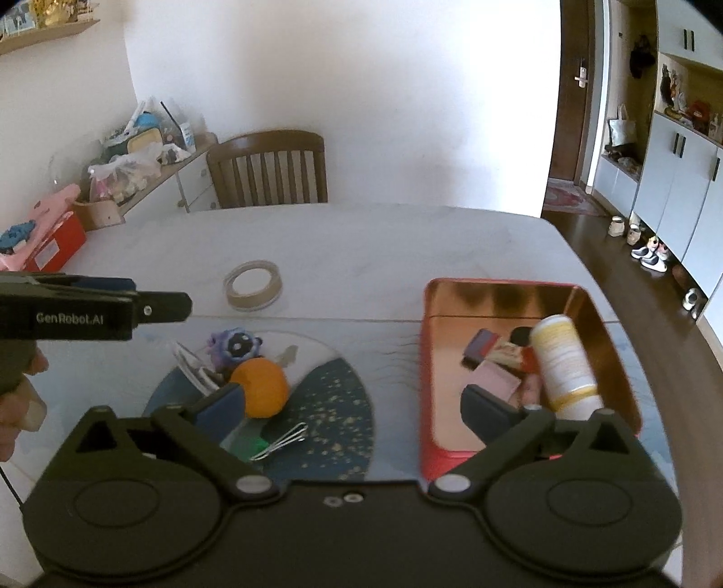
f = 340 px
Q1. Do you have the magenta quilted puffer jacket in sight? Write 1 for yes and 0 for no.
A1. 0

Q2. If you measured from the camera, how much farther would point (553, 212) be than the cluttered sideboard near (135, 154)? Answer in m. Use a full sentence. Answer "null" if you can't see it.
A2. The depth gap between the cluttered sideboard near (135, 154) and the farther point (553, 212) is 1.322 meters.

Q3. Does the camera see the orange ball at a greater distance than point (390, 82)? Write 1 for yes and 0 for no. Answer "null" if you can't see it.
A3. 0

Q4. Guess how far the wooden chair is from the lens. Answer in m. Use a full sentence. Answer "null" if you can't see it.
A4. In camera coordinates, the wooden chair has a depth of 1.132 meters.

